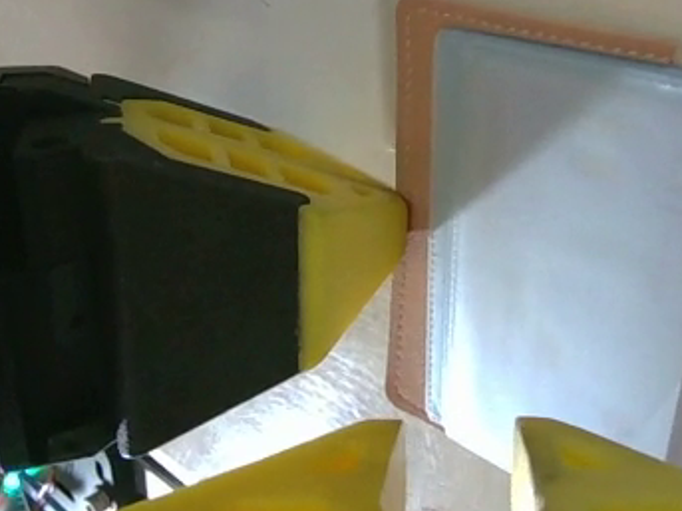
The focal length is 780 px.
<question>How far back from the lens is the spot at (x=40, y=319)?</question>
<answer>0.144 m.</answer>
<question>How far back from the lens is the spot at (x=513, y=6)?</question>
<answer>0.142 m.</answer>
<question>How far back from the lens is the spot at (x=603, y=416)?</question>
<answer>0.150 m.</answer>
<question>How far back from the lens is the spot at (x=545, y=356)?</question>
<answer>0.155 m.</answer>
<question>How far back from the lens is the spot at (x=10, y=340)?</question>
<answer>0.144 m.</answer>
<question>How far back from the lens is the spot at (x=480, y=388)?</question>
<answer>0.174 m.</answer>
